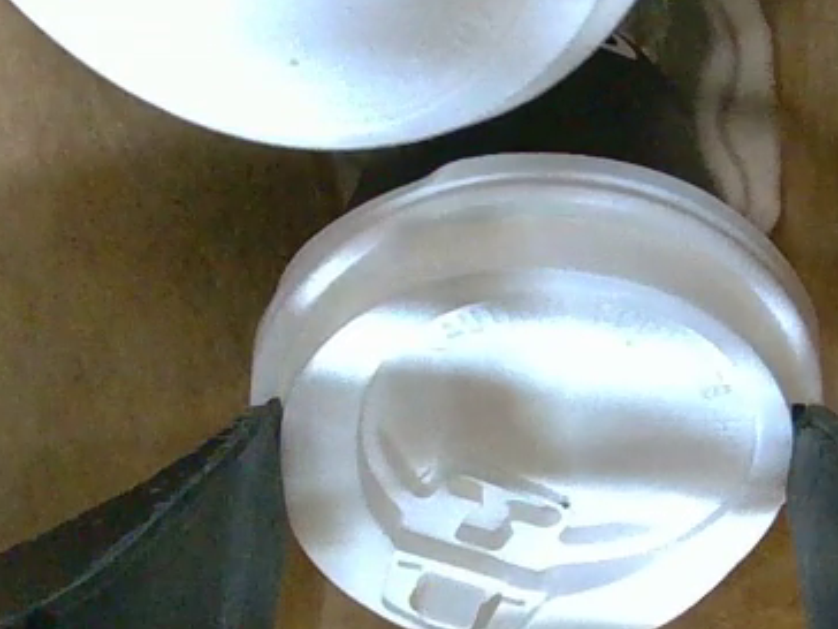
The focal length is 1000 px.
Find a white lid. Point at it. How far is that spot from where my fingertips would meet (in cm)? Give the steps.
Where the fingertips would meet: at (541, 426), depth ≈ 15.0 cm
White lid: at (532, 358), depth ≈ 13.8 cm
Ahead = object depth − fingertip depth = 13.8 − 15.0 = -1.2 cm
Right of the fingertips ≈ -0.1 cm
Down from the fingertips ≈ -1.1 cm
Straight-line distance = √(ahead² + right² + down²) = √((-1.2)² + (-0.1)² + (-1.1)²) = 1.6 cm
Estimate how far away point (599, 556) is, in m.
0.16
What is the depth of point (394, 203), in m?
0.13
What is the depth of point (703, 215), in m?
0.14
